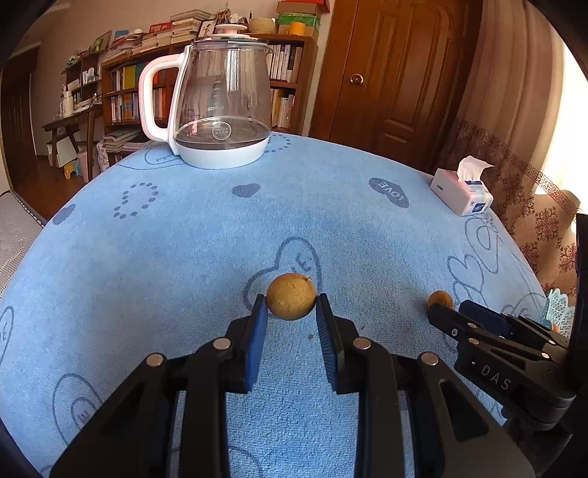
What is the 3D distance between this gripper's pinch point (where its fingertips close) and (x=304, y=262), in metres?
0.064

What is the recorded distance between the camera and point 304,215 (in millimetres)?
234

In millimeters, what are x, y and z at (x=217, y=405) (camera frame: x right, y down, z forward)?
(-21, 46, 50)

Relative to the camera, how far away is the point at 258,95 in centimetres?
26.4

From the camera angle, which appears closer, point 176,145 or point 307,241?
point 307,241

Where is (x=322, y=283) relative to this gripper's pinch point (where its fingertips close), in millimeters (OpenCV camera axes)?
(25, -2, 48)

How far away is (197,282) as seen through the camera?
158mm

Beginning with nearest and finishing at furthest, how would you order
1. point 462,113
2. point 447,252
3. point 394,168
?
point 447,252 < point 394,168 < point 462,113

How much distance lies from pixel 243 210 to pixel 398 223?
0.183m

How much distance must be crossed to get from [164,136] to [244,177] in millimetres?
148

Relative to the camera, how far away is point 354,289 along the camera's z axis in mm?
179

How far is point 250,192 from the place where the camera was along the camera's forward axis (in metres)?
0.246

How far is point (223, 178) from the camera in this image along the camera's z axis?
10.28 inches

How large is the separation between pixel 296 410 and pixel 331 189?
0.250m

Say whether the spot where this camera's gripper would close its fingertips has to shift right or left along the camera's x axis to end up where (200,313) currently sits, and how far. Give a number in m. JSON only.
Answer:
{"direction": "left", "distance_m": 0.063}

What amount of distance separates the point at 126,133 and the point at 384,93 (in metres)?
1.833

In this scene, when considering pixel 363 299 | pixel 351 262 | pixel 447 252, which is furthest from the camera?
pixel 447 252

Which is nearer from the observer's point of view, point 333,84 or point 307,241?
point 307,241

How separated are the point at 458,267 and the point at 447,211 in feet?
0.462

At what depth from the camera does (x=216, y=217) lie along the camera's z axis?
0.210 m

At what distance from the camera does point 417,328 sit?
157 mm

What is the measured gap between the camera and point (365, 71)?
93.0 centimetres

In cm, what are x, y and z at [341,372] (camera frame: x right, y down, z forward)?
(1.8, 4.6, 6.9)

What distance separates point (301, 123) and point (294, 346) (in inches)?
50.06

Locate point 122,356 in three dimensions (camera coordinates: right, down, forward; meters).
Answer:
(-0.111, 0.074, 0.103)

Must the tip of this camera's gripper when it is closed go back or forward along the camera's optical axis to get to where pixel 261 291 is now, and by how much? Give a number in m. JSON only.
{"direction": "forward", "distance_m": 0.033}
